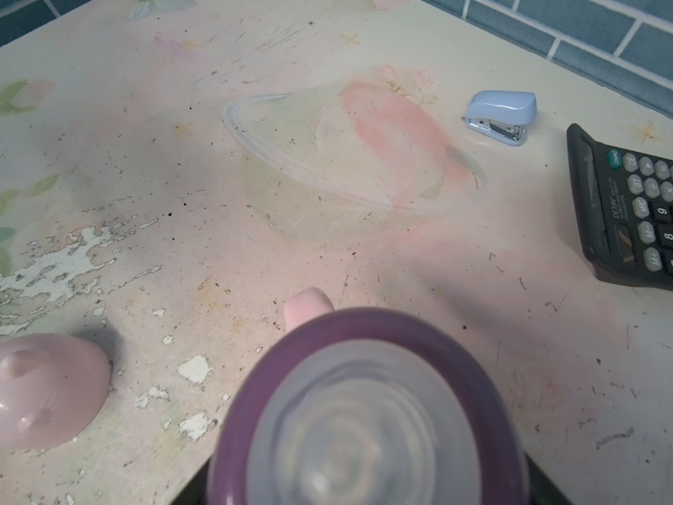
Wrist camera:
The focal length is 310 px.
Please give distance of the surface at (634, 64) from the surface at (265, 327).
Roughly 0.451 m.
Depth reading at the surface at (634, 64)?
Roughly 0.318 m.
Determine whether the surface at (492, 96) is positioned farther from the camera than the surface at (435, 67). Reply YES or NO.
NO.
